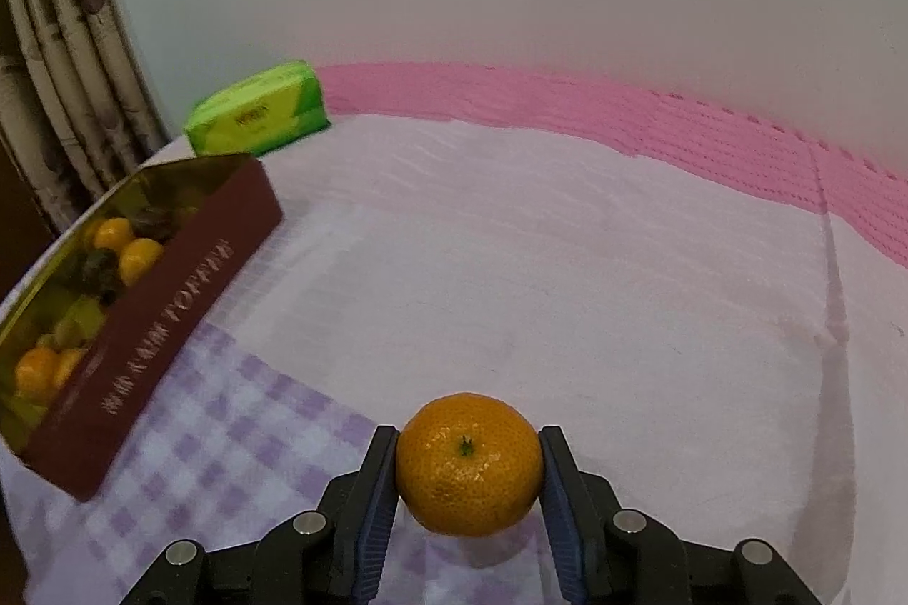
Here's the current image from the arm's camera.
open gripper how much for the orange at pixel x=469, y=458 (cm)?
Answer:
3.6 cm
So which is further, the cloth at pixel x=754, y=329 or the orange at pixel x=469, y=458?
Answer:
the cloth
